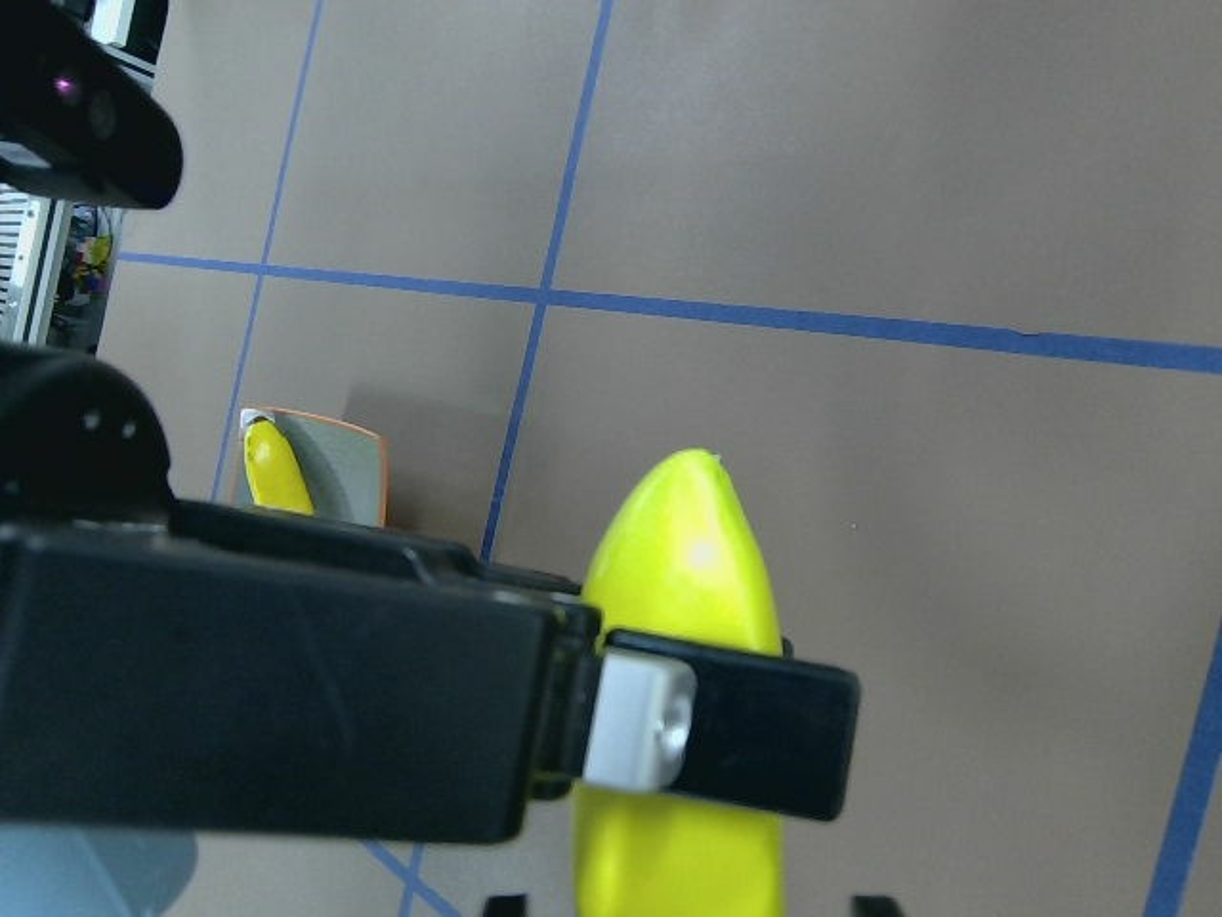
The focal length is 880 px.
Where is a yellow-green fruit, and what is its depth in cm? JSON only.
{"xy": [273, 472], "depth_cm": 64.8}
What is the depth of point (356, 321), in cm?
72.2
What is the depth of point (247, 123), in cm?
90.4
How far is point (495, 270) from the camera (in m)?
0.613
